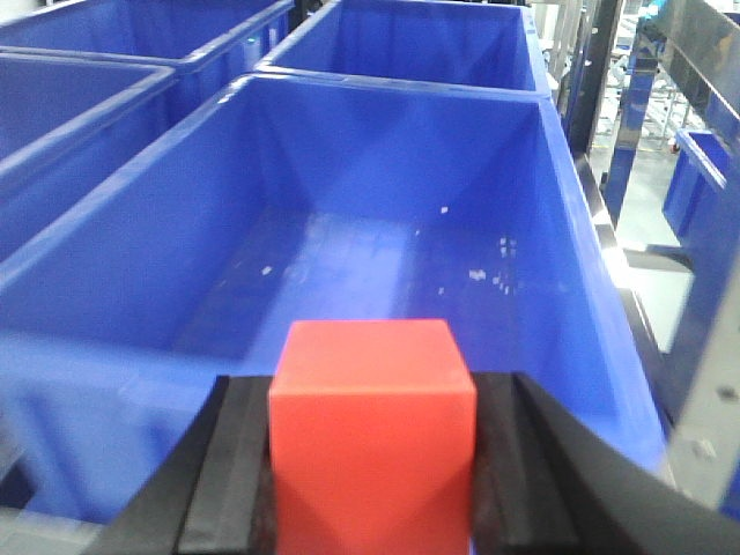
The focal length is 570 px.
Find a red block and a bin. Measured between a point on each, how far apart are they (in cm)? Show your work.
Red block: pixel (374, 427), depth ≈ 9.2 cm
Bin: pixel (140, 334), depth ≈ 45.6 cm
Offset across the image ≈ 18.4 cm
Depth offset = 45.6 - 9.2 = 36.4 cm
Total distance = √(offset across the image² + depth offset²) = √(18.4² + 36.4²) = 40.8 cm
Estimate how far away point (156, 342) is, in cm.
48.2
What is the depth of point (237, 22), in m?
1.047
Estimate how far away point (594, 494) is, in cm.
7.1
